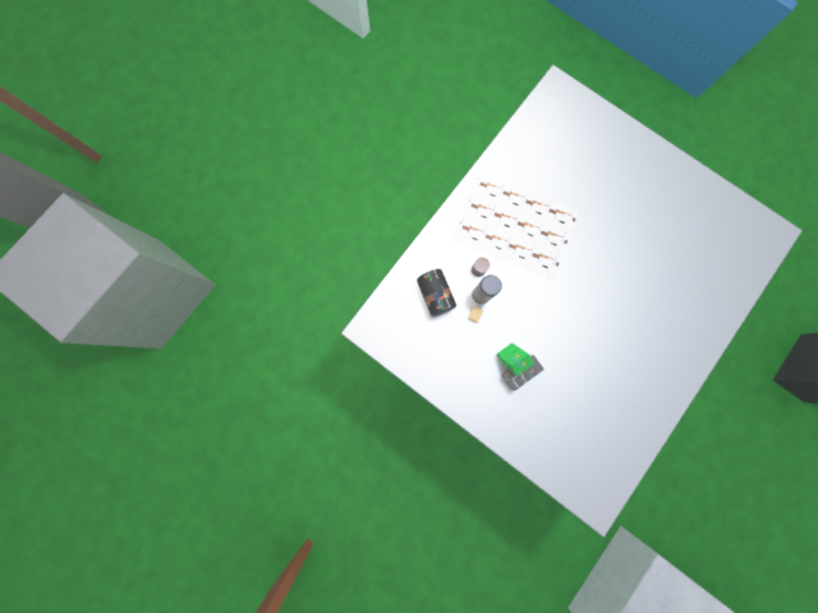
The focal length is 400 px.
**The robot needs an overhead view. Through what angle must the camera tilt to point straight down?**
roughly 8°

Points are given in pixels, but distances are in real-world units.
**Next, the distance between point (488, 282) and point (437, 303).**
roughly 14 centimetres

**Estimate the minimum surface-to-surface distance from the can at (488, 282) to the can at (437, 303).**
roughly 5 centimetres

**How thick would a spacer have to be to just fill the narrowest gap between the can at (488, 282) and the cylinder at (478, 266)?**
roughly 2 centimetres

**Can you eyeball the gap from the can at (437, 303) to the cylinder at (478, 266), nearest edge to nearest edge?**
roughly 8 centimetres

